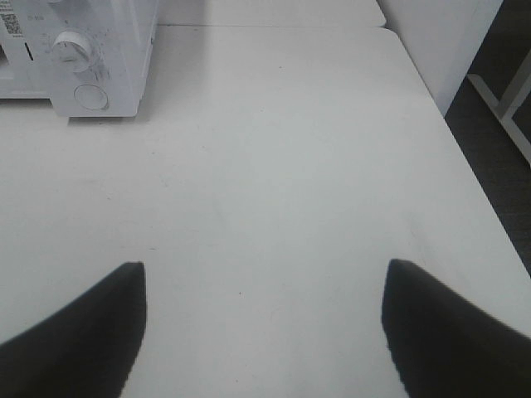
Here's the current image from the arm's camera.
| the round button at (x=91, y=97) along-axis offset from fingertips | 38.2 cm |
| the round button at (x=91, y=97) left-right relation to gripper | left |
